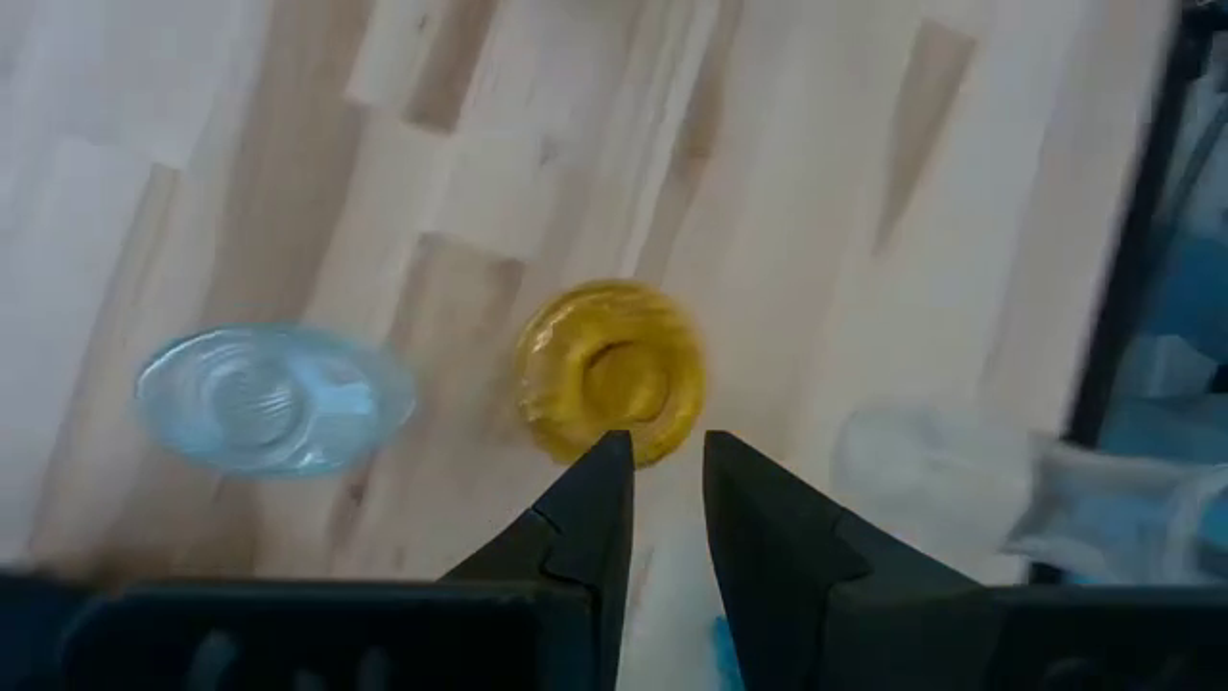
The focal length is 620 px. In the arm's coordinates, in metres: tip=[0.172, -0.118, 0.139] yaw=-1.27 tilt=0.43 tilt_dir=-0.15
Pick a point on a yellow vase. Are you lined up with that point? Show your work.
Yellow vase: pixel (607, 348)
Where the gripper would land: (574, 409)
Gap right in the picture ≈ 0.000 m
Gap up in the picture ≈ 0.022 m
Picture right, in the arm's axes = (cos(yaw), sin(yaw)) = (cos(-1.27), sin(-1.27)) = (0.296, -0.955)
Picture up, in the arm's axes = (-sin(yaw), cos(yaw)) = (0.955, 0.296)
Move = gap right × picture right + gap up × picture up = 0.000 × (0.296, -0.955) + 0.022 × (0.955, 0.296) = (0.021, 0.007) m
Target = tip + move = (0.172, -0.118) + (0.021, 0.007) = (0.193, -0.111) m
Distance to move = √(0.021² + 0.007²) = 0.022 m
Lined up (within 0.02 m)? 0.022 ≥ 0.02, so no
